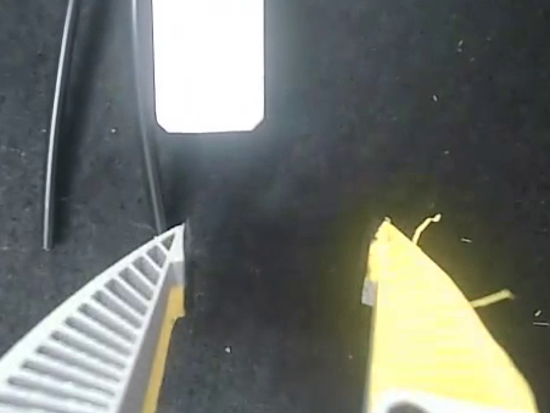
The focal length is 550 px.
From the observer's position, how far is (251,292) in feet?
0.469

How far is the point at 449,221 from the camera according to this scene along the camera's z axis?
0.142 meters

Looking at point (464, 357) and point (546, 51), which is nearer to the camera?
point (464, 357)

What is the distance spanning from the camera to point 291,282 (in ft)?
0.469

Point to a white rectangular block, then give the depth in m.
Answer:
(208, 3), 0.101 m

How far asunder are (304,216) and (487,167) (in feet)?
0.153

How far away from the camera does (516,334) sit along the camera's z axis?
0.149 m

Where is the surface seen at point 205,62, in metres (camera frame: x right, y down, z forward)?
(-0.013, -0.027, 0.104)

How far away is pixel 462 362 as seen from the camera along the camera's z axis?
93 millimetres

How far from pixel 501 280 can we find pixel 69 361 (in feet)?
0.355

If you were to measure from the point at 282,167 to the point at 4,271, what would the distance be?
0.075 meters

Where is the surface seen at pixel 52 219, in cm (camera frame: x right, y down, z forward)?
(-5.4, 0.3, 13.3)

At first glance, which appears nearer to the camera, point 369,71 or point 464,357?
point 464,357

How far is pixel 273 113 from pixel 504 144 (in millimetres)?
58

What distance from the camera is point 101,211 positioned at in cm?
13.7

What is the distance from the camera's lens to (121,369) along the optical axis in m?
0.084

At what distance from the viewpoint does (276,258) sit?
0.142 metres
